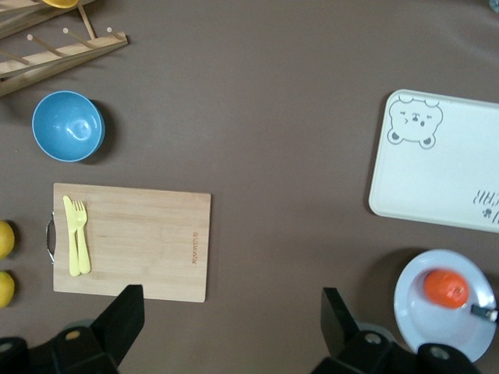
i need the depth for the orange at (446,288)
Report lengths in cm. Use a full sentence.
Measured from the camera, the orange at (446,288) is 61.8 centimetres away.
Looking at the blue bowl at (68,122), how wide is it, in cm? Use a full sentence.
For the blue bowl at (68,122), the width is 12.9 centimetres.
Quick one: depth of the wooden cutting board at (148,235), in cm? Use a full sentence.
The wooden cutting board at (148,235) appears at a camera distance of 63.9 centimetres.
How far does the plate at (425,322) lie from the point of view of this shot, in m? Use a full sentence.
Seen from the camera, the plate at (425,322) lies at a depth of 0.670 metres.
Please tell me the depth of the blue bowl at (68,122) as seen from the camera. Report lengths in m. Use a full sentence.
The z-distance from the camera to the blue bowl at (68,122) is 0.607 metres.
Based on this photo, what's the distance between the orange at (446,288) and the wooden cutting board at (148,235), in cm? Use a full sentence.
The real-world distance between the orange at (446,288) and the wooden cutting board at (148,235) is approximately 63.0 centimetres.
